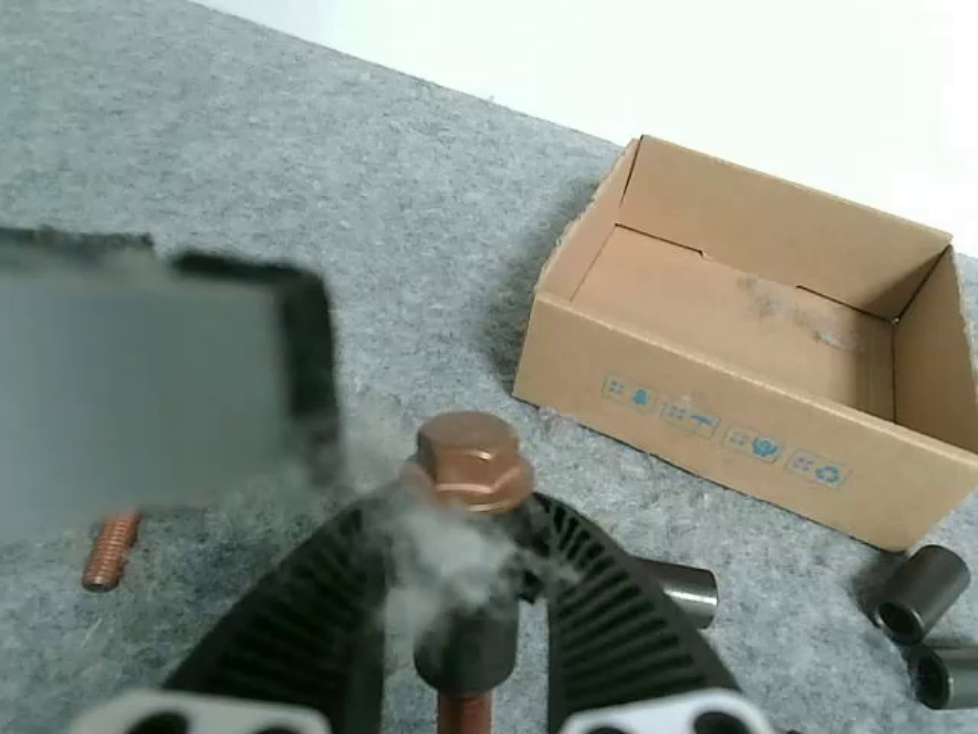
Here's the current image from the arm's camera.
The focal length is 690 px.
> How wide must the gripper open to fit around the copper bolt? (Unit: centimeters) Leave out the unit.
1.4
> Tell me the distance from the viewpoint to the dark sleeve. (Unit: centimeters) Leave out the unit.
10.7
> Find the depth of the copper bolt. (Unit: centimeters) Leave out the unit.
9.8
